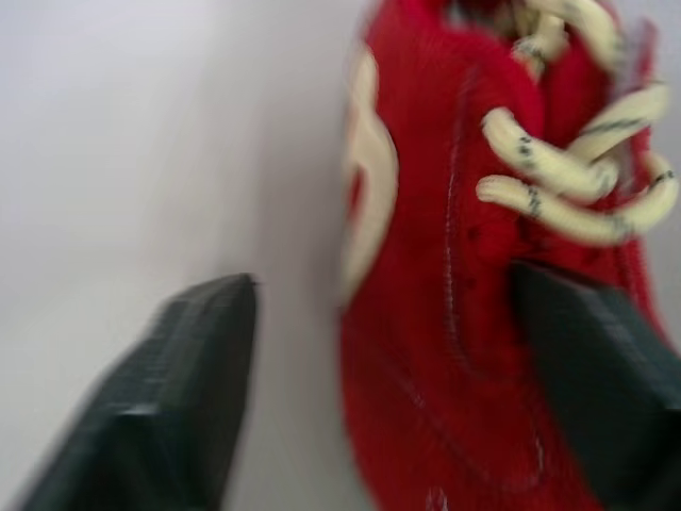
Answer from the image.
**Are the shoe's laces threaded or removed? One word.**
Threaded

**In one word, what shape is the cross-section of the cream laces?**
Round

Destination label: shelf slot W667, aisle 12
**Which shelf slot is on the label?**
Slot W667

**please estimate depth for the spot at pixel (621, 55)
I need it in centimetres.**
8.6 centimeters

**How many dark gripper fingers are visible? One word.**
Two

